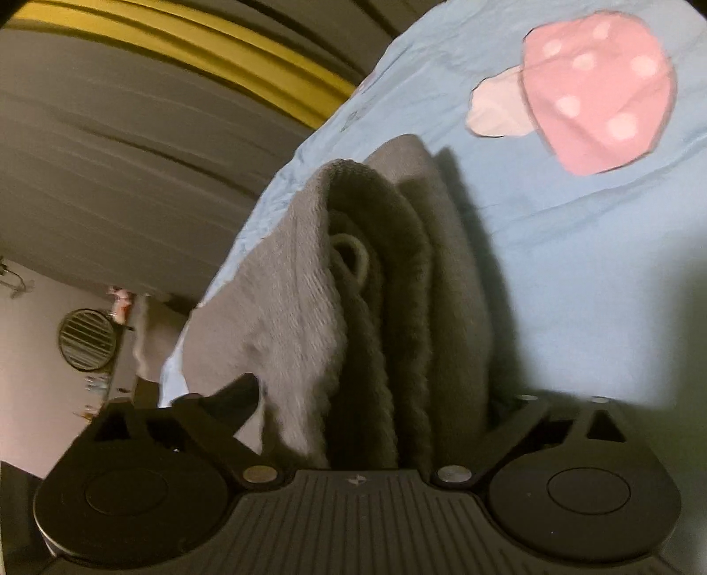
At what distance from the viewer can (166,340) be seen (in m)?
1.505

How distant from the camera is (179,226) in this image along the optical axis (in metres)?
1.295

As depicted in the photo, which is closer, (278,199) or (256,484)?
(256,484)

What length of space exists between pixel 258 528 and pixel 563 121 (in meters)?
0.195

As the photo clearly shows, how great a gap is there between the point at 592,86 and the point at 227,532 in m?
0.216

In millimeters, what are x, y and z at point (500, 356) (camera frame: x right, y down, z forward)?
(63, 24, 130)

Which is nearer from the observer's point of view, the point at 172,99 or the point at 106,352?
the point at 172,99

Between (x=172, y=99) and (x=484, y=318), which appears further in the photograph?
(x=172, y=99)

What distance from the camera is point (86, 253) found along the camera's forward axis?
1.325 metres

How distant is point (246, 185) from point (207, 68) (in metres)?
0.507

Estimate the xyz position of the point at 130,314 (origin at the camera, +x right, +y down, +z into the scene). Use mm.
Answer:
(-1393, 84, 1664)

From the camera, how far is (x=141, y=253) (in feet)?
4.576

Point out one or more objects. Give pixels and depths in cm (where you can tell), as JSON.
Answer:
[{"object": "round fan", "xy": [86, 339], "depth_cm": 159.2}, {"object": "pants", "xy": [380, 287]}]

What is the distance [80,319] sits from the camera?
160.4 cm

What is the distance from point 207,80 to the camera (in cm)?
78.7

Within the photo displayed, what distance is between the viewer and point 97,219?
45.50 inches

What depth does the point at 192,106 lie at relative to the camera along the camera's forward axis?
33.81 inches

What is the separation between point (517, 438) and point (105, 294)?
234.4 centimetres
